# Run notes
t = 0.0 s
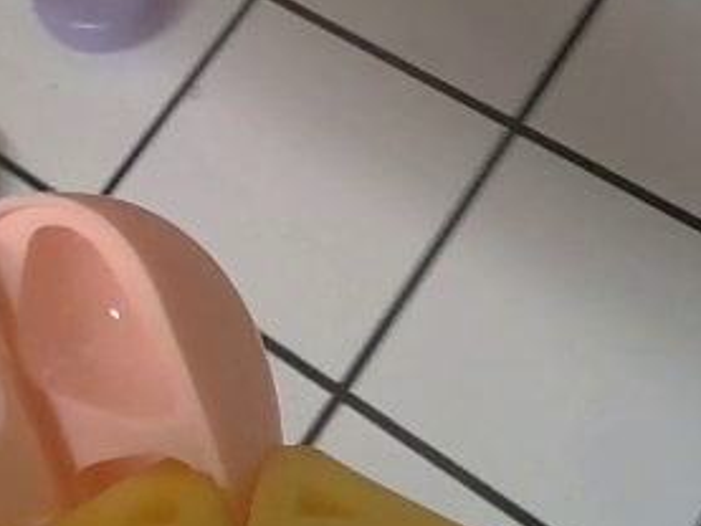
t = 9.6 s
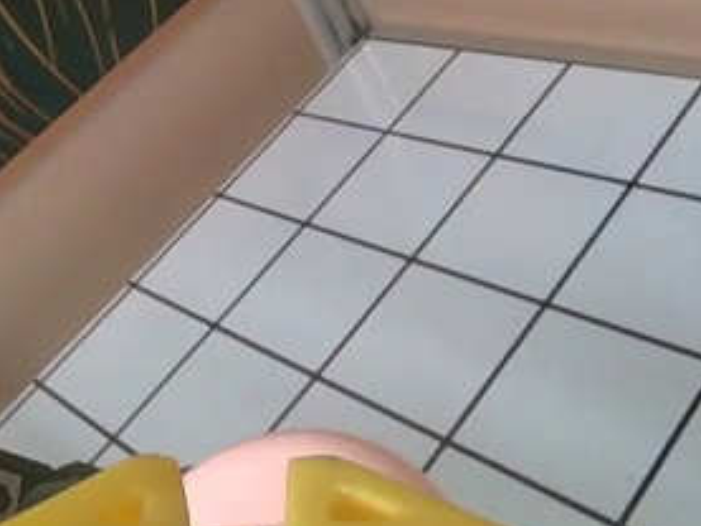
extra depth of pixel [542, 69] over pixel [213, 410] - 110 mm.
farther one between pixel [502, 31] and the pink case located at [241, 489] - Pixel [502, 31].
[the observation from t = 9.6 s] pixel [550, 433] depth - 533 mm.
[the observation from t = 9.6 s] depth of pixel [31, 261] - 757 mm.
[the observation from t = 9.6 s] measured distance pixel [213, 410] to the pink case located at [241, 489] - 502 mm.
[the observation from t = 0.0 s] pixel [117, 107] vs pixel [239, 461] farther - Pixel [117, 107].
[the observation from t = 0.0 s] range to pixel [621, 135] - 319 mm.
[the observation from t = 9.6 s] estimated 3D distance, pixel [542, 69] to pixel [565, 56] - 21 mm.
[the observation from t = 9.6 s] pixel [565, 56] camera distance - 745 mm.
